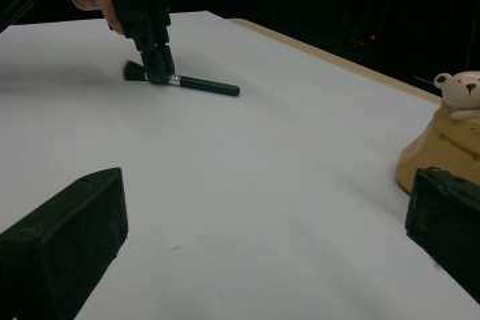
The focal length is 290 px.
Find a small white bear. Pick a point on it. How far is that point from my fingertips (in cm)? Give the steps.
Where the fingertips would meet: pixel (263, 176), depth ≈ 11.2 cm
Small white bear: pixel (470, 88), depth ≈ 17.8 cm
Ahead = object depth − fingertip depth = 17.8 − 11.2 = 6.6 cm
Right of the fingertips ≈ 13.3 cm
Down from the fingertips ≈ -5.1 cm
Distance = √(ahead² + right² + down²) = √(6.6² + 13.3² + (-5.1)²) = 15.7 cm
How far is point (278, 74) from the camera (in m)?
0.419
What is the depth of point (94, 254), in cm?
7.0
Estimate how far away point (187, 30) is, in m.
0.549
